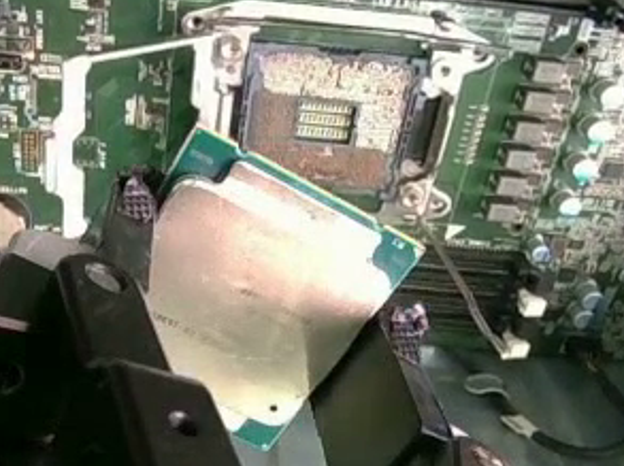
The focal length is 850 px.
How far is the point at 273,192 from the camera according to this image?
0.474 feet

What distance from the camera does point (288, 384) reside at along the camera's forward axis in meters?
0.156

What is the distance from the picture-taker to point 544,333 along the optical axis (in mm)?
354

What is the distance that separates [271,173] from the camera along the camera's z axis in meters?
0.147

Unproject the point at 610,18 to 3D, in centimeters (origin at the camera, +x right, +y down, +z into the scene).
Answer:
(8.9, -6.4, 27.9)

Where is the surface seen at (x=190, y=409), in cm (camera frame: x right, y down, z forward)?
(-1.3, 1.9, 8.9)

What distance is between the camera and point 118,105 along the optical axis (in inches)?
11.39

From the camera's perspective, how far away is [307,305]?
14.8 centimetres

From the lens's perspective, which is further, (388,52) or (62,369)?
(388,52)

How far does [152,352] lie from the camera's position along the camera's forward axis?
100mm

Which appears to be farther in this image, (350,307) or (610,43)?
(610,43)

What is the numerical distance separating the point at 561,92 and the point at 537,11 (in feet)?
0.098

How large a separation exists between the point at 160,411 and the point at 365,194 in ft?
0.763

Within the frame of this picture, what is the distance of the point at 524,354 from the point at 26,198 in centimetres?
19.8

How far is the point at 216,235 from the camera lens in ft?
0.460

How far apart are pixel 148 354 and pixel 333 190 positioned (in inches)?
8.44

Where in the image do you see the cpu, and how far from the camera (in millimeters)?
(271, 303), 148 millimeters

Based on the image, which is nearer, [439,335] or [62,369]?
[62,369]
